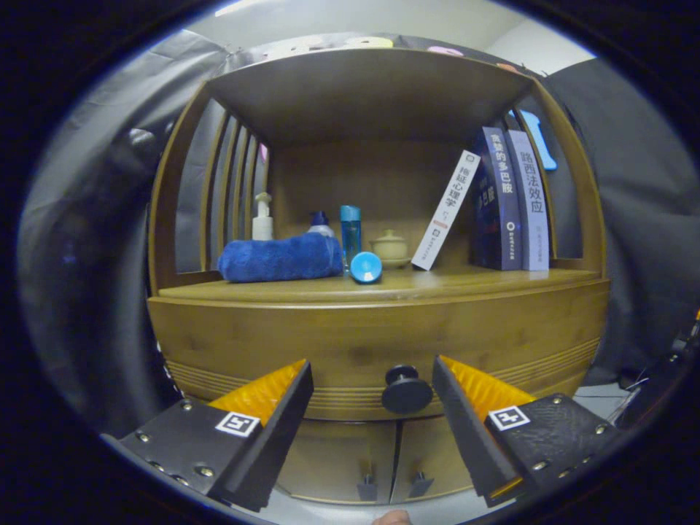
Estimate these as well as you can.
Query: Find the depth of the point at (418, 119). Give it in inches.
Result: 16.6in
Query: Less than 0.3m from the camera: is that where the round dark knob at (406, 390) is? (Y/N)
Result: Y
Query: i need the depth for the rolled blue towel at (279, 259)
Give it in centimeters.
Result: 29.4cm
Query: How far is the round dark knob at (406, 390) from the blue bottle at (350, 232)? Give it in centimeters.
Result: 36.0cm
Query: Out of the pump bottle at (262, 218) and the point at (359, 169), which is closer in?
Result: the pump bottle at (262, 218)
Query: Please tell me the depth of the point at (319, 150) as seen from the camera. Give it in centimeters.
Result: 54.7cm
